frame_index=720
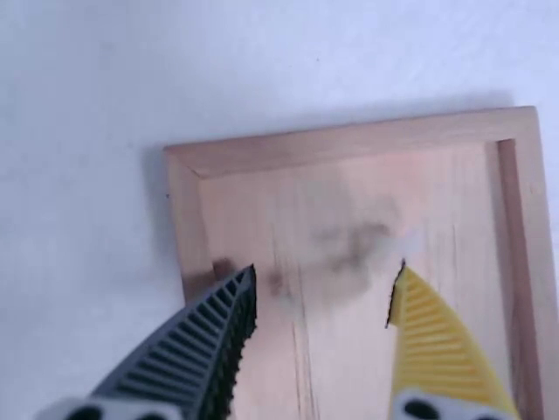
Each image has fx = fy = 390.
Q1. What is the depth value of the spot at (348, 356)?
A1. 13.3 cm or so.

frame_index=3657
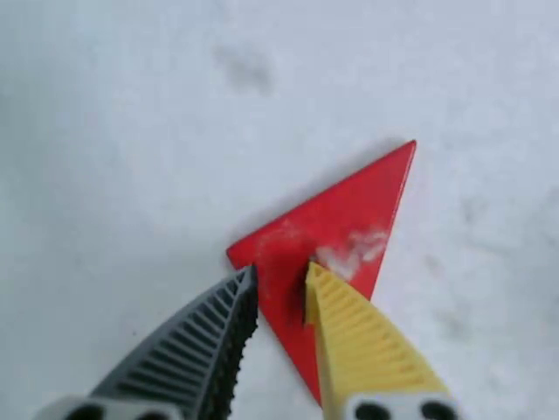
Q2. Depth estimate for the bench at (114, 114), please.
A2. Close to 12.6 cm.

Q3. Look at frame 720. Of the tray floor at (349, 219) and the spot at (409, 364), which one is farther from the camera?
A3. My answer is the tray floor at (349, 219).

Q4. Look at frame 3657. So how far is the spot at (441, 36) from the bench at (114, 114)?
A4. Somewhere around 10.2 cm.

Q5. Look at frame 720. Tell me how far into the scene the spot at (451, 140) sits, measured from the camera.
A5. 12.9 cm from the camera.

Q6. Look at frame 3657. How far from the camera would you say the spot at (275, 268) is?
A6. The camera is 12.6 cm from the spot at (275, 268).

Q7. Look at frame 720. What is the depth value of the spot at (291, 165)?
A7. 12.7 cm.

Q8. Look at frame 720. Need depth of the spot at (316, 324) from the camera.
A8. That's 13.1 cm.

